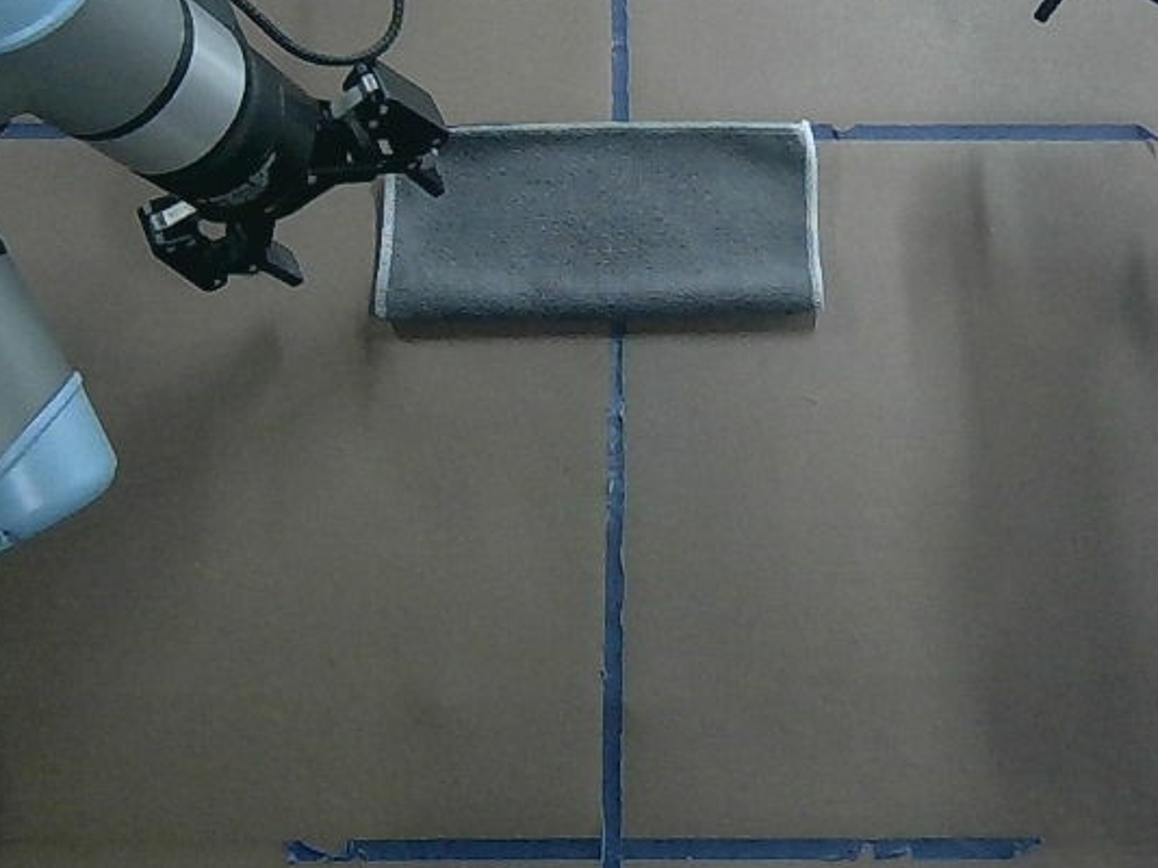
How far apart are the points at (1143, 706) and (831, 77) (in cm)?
39.5
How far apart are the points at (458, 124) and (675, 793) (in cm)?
39.2
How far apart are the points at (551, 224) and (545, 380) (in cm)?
9.1
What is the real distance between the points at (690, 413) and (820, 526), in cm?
9.3
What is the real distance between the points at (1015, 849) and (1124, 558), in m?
0.164
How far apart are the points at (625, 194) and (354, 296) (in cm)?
16.5
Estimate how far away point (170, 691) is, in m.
0.786
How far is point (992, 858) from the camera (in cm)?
75.8
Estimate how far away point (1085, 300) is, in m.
0.862
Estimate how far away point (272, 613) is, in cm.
79.6
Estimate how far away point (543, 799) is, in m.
0.765
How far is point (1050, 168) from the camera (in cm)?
89.3
